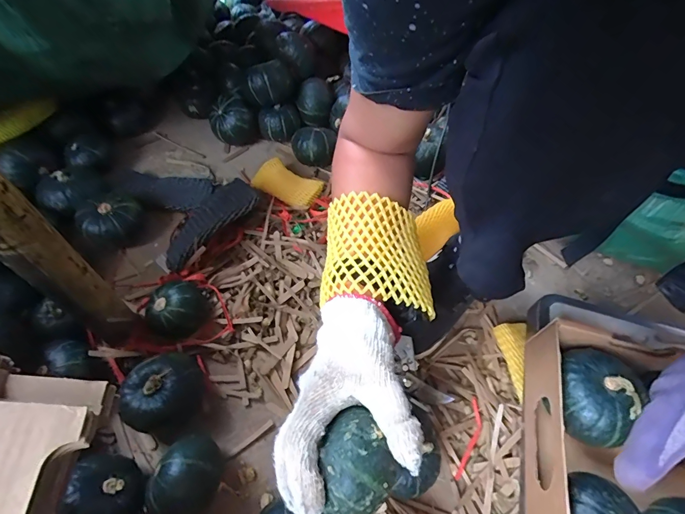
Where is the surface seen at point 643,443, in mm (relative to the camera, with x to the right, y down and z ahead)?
(185, 115, 219)

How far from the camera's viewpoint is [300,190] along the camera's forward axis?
596 millimetres

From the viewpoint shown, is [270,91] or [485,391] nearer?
[485,391]

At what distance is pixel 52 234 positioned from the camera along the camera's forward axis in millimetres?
323

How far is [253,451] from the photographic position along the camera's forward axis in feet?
1.363

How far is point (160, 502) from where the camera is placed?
1.084ft

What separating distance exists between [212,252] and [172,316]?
123 millimetres

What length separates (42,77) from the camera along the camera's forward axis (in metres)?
0.468

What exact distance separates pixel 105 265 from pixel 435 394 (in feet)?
1.619

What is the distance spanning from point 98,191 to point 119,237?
0.090 m

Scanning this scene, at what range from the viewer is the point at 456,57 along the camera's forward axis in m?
0.215

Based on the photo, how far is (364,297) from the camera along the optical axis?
0.315 meters

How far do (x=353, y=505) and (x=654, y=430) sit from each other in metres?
0.192

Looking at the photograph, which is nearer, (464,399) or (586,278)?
(464,399)

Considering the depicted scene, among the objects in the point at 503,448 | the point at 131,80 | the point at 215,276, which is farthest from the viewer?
the point at 131,80

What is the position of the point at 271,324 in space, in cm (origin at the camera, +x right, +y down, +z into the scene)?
(-9.6, 9.1, 48.0)

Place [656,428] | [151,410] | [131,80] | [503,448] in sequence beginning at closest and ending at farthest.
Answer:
[656,428] < [151,410] < [503,448] < [131,80]

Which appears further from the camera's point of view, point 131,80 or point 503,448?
point 131,80

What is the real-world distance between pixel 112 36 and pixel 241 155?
27.4 cm

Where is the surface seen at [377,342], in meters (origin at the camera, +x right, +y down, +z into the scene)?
(0.029, 0.071, 0.293)

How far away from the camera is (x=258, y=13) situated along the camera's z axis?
887 millimetres

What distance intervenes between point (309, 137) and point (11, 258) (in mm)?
444

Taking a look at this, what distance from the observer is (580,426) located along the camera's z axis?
0.311 m
